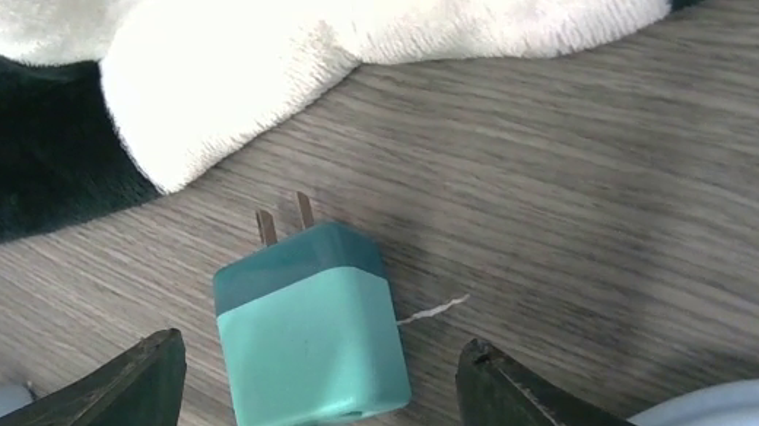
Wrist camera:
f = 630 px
Q1. Let me know the depth of the teal plug.
A1. The camera is 150 mm from the teal plug.

Q2. Relative to my fingertips, how far to the side is the teal plug?
A2. It comes to 4 mm left.

